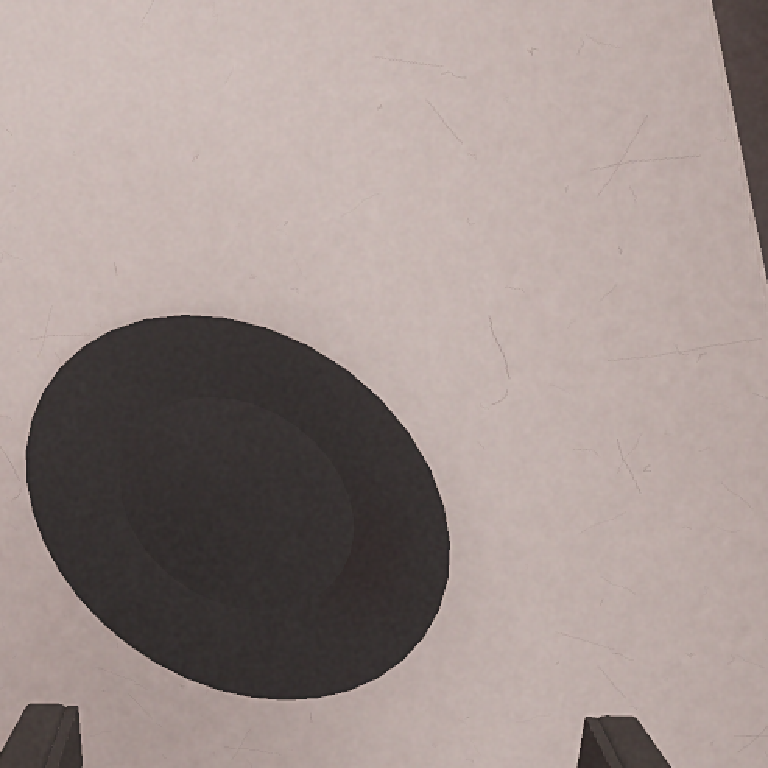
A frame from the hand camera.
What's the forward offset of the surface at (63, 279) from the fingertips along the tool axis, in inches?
10.0 inches ahead.
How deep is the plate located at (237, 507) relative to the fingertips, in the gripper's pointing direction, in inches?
That'd be 9.3 inches.
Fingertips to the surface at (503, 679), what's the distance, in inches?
The fingertips are 11.1 inches from the surface at (503, 679).
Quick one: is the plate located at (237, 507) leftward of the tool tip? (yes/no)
yes
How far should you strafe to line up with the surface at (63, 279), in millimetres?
Maybe 111 millimetres left.
